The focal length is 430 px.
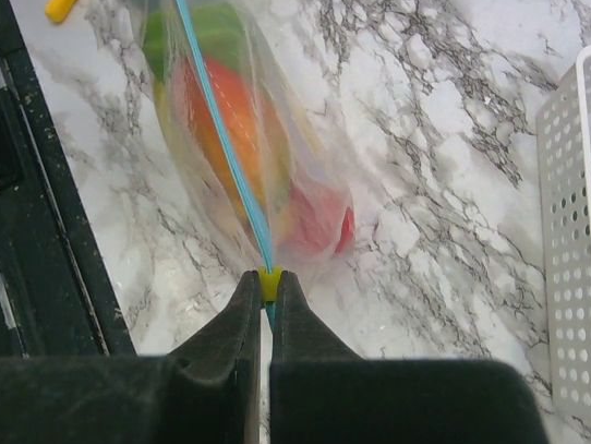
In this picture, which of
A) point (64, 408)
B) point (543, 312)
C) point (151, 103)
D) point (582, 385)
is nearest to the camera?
point (64, 408)

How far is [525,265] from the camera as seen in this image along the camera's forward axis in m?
0.378

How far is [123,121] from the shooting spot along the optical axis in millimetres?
429

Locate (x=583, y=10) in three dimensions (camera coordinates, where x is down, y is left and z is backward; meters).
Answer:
(-0.216, -0.294, -0.436)

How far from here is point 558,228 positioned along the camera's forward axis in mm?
352

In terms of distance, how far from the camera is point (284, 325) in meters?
0.094

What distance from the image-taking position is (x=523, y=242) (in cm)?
38.2

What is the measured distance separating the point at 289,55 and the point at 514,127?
0.760 feet

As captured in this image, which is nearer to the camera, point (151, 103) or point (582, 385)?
point (582, 385)

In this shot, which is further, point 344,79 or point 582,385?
point 344,79

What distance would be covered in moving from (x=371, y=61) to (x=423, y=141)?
99 mm

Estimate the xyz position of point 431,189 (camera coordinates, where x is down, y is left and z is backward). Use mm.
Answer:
(-30, -126, -398)

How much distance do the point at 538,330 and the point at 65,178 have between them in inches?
18.06

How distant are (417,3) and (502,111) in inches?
5.72

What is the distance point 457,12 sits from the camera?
0.442 meters

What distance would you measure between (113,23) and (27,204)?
21.2 centimetres

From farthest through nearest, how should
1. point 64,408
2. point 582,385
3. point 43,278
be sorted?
point 43,278 > point 582,385 > point 64,408

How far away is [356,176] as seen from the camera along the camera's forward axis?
0.404 meters

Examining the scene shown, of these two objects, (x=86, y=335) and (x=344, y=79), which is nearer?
(x=86, y=335)

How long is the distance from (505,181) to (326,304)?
0.201 meters

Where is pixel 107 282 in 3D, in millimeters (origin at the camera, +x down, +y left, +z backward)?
(56, 175, -394)

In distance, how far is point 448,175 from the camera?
401mm

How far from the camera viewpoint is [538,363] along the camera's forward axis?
14.09 inches
